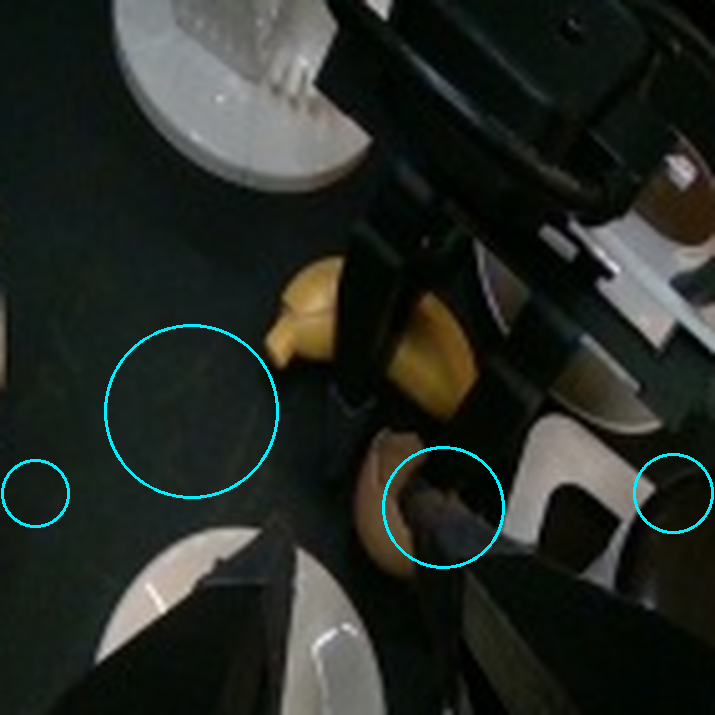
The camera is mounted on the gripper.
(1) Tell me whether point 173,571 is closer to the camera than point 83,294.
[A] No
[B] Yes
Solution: B
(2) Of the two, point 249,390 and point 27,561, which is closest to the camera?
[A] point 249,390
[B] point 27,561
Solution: B
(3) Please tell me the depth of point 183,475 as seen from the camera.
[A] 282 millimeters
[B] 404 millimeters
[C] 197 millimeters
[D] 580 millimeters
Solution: A
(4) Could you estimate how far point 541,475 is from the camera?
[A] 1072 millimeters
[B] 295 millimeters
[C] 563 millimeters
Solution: B
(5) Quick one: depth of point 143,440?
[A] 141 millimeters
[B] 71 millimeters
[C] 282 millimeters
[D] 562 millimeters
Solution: C
